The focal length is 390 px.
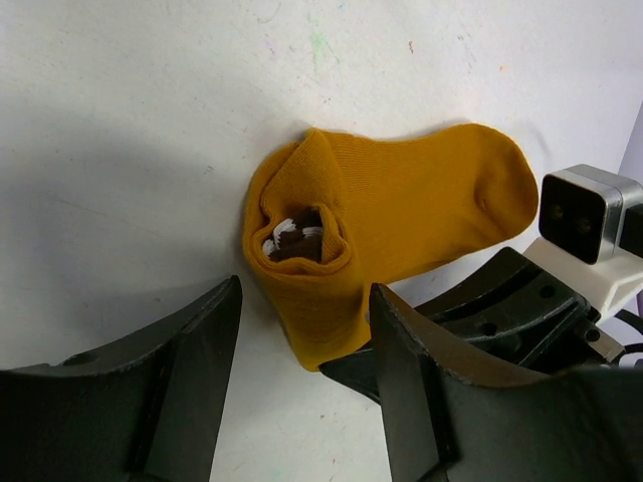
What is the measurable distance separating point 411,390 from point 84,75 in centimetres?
11.5

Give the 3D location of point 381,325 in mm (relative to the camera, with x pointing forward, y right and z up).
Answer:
(128, 20, -27)

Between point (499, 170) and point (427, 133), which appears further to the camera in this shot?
point (499, 170)

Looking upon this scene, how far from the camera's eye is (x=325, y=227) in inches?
5.93

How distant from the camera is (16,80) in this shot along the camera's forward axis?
0.311 ft

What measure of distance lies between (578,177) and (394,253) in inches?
4.04

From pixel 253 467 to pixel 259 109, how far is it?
0.17 m

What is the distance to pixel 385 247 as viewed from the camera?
20.6cm

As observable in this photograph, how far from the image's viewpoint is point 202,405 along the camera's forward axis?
0.10 metres

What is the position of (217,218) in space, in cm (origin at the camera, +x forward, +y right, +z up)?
(14.3, -3.7, 0.9)

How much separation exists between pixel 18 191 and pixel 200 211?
0.05 metres

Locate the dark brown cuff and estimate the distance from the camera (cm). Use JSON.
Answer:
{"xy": [298, 238], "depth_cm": 15.2}

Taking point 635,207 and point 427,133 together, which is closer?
point 635,207

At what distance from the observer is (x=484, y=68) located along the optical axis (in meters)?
0.25

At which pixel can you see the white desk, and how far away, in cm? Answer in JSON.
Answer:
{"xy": [122, 121], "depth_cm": 11.3}

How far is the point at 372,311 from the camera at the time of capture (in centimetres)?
15.2

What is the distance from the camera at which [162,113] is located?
12.0 cm

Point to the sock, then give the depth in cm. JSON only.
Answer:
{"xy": [402, 206], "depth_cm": 20.9}

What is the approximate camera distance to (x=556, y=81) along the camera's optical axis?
1.102 ft

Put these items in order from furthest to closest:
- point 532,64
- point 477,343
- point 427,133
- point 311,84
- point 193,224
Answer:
1. point 532,64
2. point 427,133
3. point 477,343
4. point 311,84
5. point 193,224
